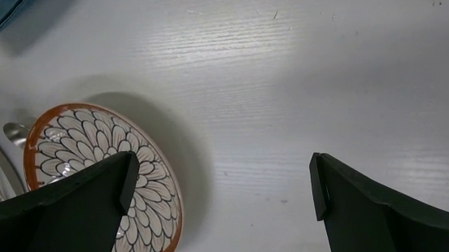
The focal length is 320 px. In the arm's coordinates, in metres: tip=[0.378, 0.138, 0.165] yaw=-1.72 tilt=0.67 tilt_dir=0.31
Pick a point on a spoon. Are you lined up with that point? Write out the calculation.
Spoon: pixel (17, 132)
Where the gripper would land, going straight down: (285, 97)
Offset right in the image ≈ -0.315 m
Offset up in the image ≈ -0.062 m
Image right, in the arm's axes = (cos(yaw), sin(yaw)) = (cos(-1.72), sin(-1.72)) = (-0.149, -0.989)
Image up, in the arm's axes = (-sin(yaw), cos(yaw)) = (0.989, -0.149)
Move = offset right * image right + offset up * image up = -0.315 * (-0.149, -0.989) + (-0.062) * (0.989, -0.149) = (-0.014, 0.321) m
Target = tip + move = (0.378, 0.138) + (-0.014, 0.321) = (0.364, 0.459) m
Length of the move = sqrt((-0.014)^2 + 0.321^2) = 0.321 m
Lined up (within 0.02 m)? 0.321 >= 0.02, so no
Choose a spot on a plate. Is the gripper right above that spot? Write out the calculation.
Plate: pixel (75, 135)
Where the gripper would land, going straight down: (285, 97)
Offset right in the image ≈ -0.234 m
Offset up in the image ≈ -0.058 m
Image right, in the arm's axes = (cos(yaw), sin(yaw)) = (cos(-1.72), sin(-1.72)) = (-0.149, -0.989)
Image up, in the arm's axes = (-sin(yaw), cos(yaw)) = (0.989, -0.149)
Move = offset right * image right + offset up * image up = -0.234 * (-0.149, -0.989) + (-0.058) * (0.989, -0.149) = (-0.022, 0.240) m
Target = tip + move = (0.378, 0.138) + (-0.022, 0.240) = (0.356, 0.378) m
Length of the move = sqrt((-0.022)^2 + 0.240^2) = 0.241 m
Lined up (within 0.02 m)? 0.241 >= 0.02, so no
